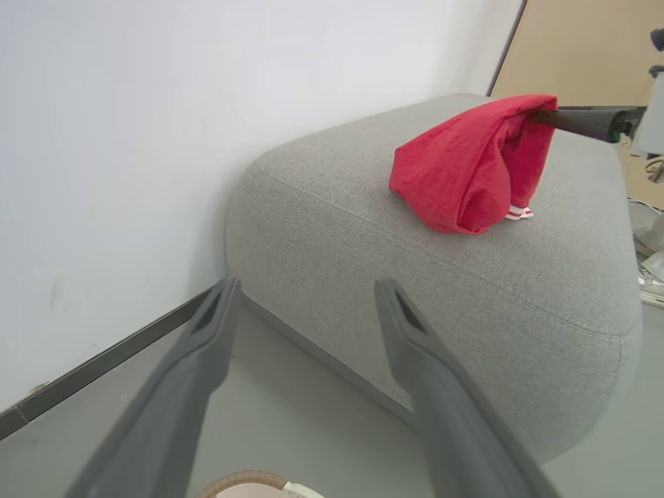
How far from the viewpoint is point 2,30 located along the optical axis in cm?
25.4

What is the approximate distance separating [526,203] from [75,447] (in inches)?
25.77

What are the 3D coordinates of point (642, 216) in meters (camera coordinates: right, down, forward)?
(1.311, -0.136, 1.451)

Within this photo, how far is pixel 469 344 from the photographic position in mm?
365

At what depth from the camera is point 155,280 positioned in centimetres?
53.5

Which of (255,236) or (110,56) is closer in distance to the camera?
(110,56)

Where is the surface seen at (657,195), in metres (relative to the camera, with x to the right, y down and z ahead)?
(1.419, -0.234, 1.491)

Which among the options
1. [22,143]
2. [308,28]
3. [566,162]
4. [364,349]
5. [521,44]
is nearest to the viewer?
[22,143]

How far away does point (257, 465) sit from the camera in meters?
0.475

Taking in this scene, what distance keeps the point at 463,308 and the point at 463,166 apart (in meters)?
0.146

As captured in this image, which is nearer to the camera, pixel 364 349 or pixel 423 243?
pixel 423 243

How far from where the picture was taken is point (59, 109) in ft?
1.043

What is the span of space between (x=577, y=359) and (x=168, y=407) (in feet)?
1.230

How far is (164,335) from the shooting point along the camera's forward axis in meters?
0.608

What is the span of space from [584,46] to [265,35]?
1714mm

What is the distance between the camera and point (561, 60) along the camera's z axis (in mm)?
1556

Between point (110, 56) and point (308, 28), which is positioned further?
point (308, 28)

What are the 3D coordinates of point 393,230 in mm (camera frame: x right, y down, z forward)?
(70, -20, 392)

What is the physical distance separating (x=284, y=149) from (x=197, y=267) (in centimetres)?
26.6

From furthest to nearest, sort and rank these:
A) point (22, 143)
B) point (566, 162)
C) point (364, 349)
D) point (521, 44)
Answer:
point (521, 44) → point (566, 162) → point (364, 349) → point (22, 143)

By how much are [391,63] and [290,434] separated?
2.599 feet

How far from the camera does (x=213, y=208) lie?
0.563m

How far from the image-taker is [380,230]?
1.301ft
